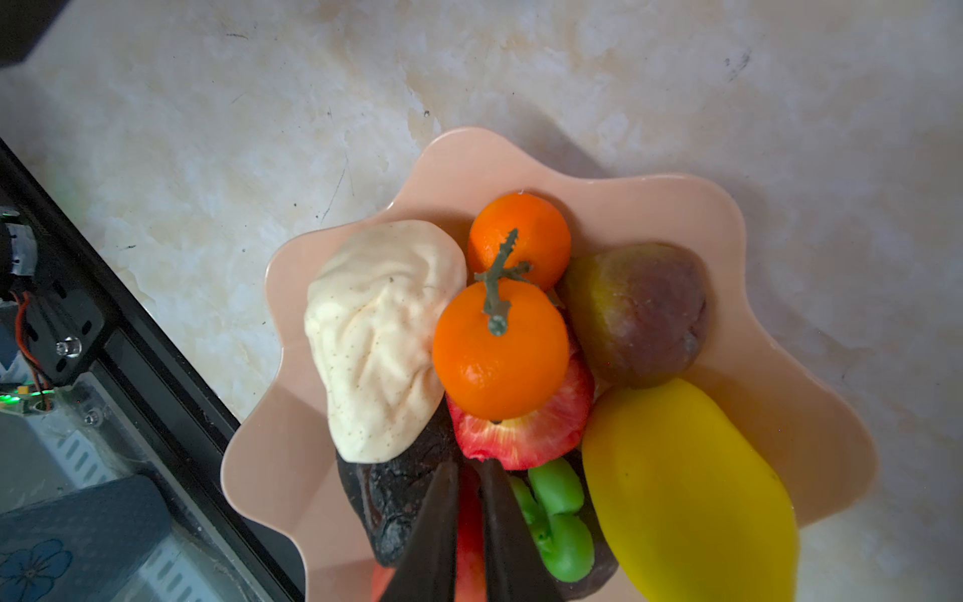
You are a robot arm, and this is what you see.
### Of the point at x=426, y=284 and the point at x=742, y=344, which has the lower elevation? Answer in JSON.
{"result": "point at x=742, y=344"}

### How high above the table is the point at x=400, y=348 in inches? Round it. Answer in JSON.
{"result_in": 4}

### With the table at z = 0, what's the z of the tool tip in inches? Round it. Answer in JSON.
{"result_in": 4}

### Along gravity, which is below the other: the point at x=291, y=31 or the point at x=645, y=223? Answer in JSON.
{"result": "point at x=291, y=31"}

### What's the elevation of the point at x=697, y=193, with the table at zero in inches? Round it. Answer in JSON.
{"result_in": 3}

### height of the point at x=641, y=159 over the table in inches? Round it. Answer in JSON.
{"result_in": 0}

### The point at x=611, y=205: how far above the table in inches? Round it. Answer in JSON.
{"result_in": 2}

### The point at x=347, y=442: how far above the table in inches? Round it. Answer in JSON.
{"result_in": 4}

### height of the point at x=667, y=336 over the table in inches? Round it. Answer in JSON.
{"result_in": 3}

